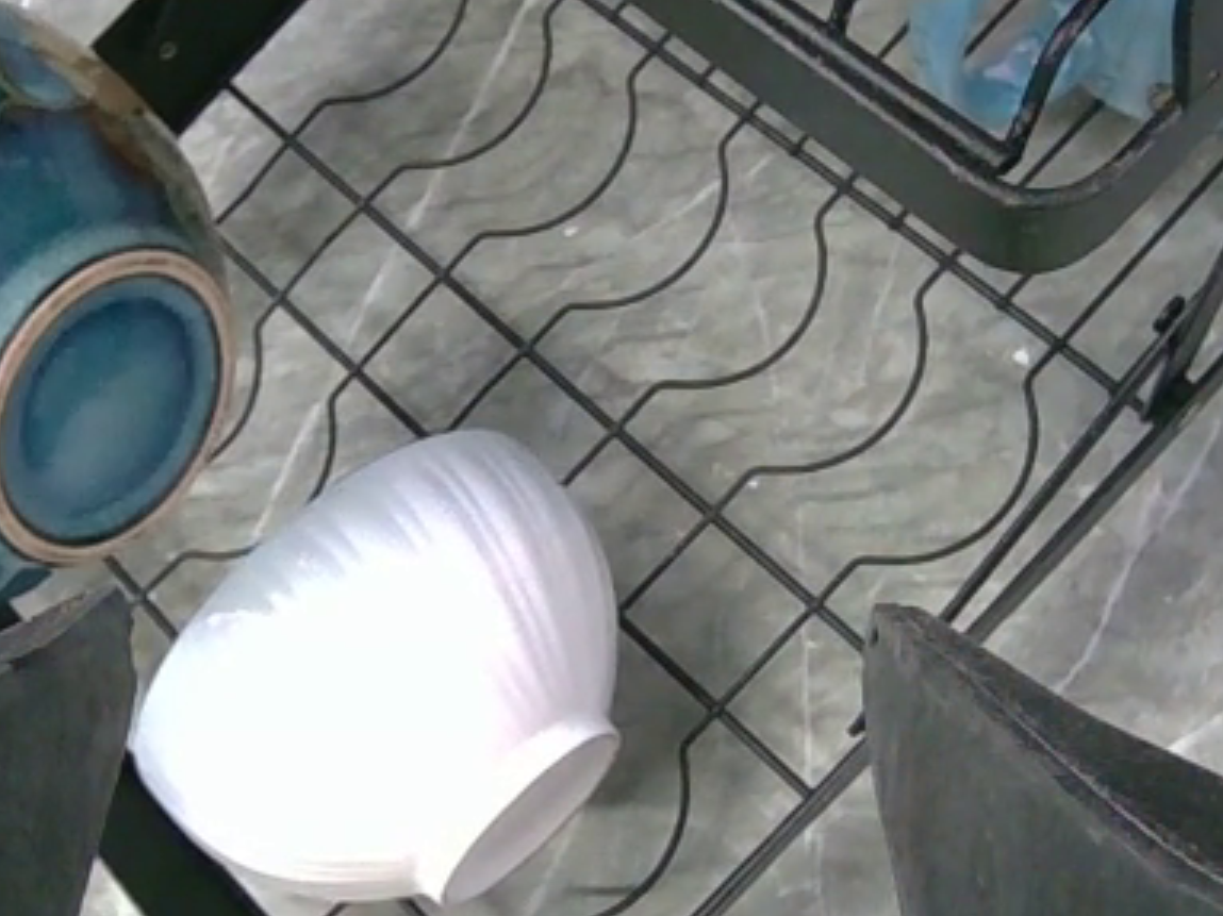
Suppose the image is cut in two down the middle and only the left piece is saved. Is the part of the white bowl located at (372, 732) in the saved piece?
yes
Would the white bowl located at (372, 732) get closer to the centre if the camera's view shifted right?
no
